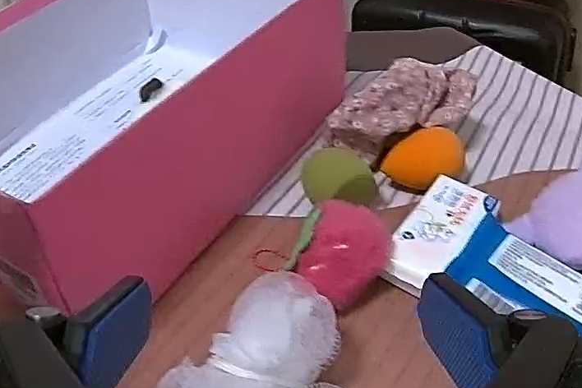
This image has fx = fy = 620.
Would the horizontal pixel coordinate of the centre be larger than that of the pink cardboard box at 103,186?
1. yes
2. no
1
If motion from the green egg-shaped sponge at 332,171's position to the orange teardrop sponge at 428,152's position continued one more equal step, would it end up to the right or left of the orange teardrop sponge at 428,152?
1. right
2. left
1
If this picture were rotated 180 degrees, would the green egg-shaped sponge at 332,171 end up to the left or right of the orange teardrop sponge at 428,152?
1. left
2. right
2
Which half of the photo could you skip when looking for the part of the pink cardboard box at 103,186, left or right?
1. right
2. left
1
